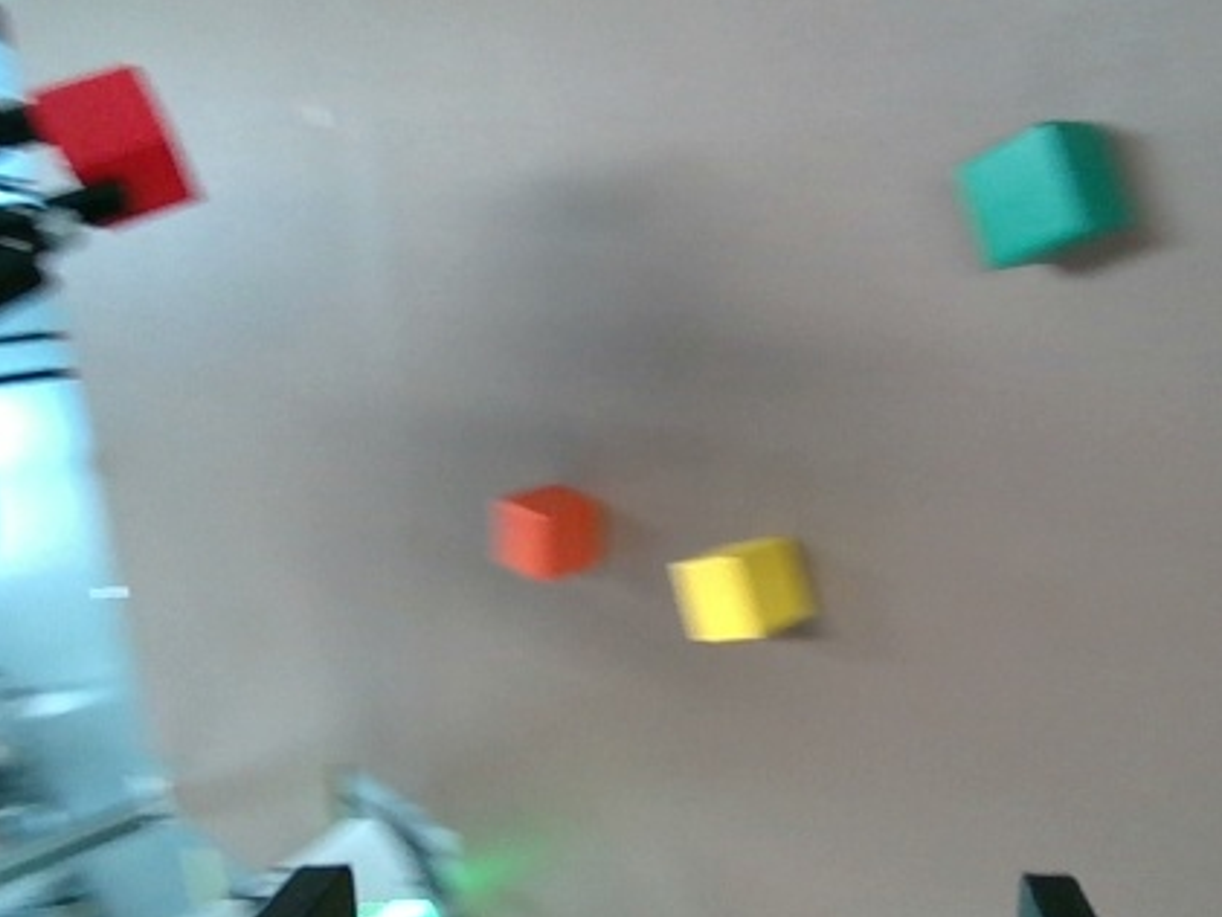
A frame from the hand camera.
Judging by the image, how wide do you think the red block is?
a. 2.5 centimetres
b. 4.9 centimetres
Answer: b
